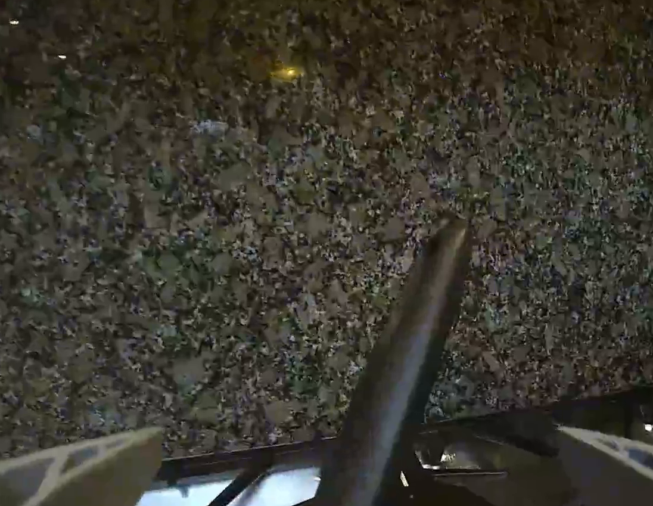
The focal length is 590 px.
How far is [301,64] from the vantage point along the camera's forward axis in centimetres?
47.8

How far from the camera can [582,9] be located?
20.05 inches

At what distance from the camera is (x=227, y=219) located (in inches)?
19.05

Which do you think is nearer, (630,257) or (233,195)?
(233,195)

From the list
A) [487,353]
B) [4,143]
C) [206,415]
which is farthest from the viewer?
[487,353]

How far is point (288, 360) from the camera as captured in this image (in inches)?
19.90

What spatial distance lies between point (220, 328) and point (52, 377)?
0.14 metres

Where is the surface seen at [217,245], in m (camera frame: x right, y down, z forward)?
(-0.091, -0.007, 0.485)

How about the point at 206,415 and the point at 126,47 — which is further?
the point at 206,415

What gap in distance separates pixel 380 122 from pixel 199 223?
174mm

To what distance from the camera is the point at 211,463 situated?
42.3cm

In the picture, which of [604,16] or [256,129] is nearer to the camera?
[256,129]

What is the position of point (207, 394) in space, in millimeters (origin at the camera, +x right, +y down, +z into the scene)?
(-104, 121, 498)

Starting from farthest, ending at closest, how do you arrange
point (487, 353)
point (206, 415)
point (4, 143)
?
1. point (487, 353)
2. point (206, 415)
3. point (4, 143)

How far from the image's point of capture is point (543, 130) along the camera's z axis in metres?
0.52

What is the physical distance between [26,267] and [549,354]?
1.557 ft

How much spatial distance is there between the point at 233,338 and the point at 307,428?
0.11m

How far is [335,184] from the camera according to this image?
49.4cm

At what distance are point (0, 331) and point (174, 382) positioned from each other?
148 mm

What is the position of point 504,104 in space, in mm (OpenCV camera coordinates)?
(157, -134, 508)

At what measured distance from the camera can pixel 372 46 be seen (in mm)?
485

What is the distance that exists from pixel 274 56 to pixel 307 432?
324 millimetres

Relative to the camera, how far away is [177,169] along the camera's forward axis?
18.63 inches
